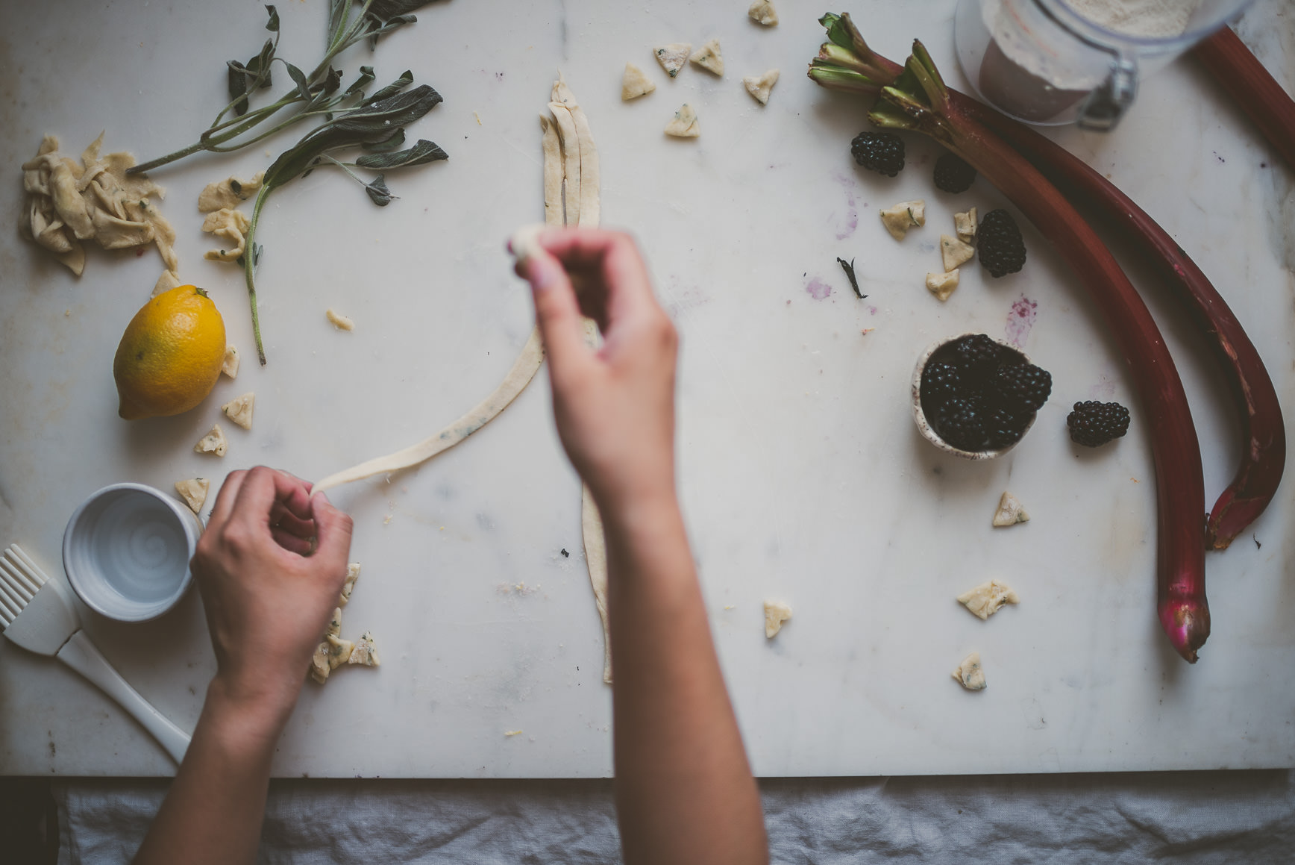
Q1. What's the camera's distance to the yellow lemon near (x=170, y=354) in inches? Answer in JSON.
A1. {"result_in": 18.7}

Q2. how far away is the sage sprig near (x=346, y=135) from the camera in this shot
I need it in inches. Answer in JSON.
A2. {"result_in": 20.3}

Q3. Checking: how far is the yellow lemon near (x=170, y=354) from the red rhubarb stalk near (x=1094, y=273) in inches? Answer in JSON.
A3. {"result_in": 19.8}

Q4. From where this photo was taken, how far away is the small ceramic bowl of blackberries near (x=976, y=395) in inches? Answer in JSON.
A4. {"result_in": 19.4}

Q5. Estimate the distance from the camera to the red rhubarb stalk near (x=1094, y=273). I need it in inches. Answer in JSON.
A5. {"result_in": 20.0}

